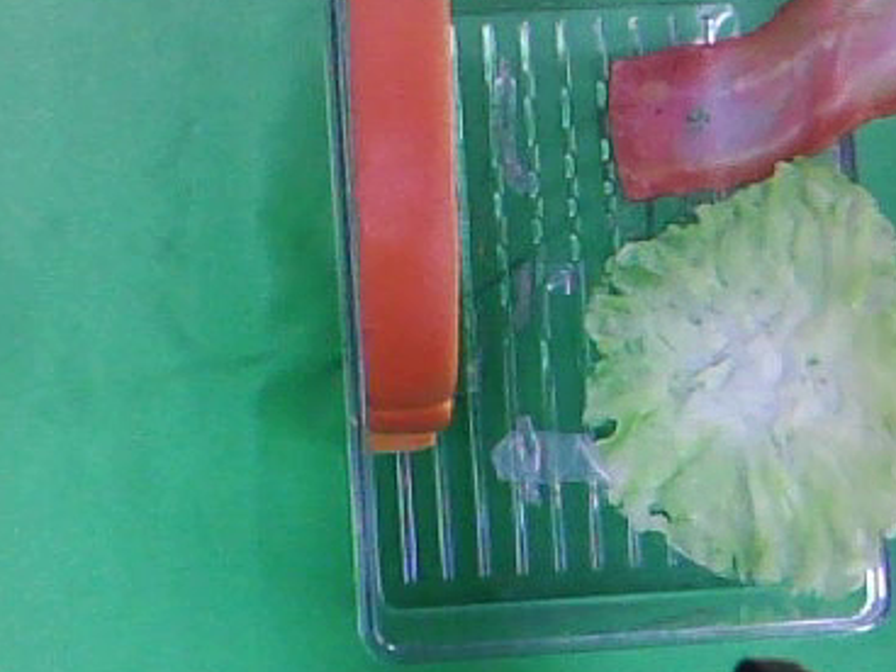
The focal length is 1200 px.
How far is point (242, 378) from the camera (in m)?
0.34
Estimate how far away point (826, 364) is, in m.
0.32
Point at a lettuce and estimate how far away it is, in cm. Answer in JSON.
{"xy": [763, 390], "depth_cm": 34.1}
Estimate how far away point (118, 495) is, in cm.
33.9
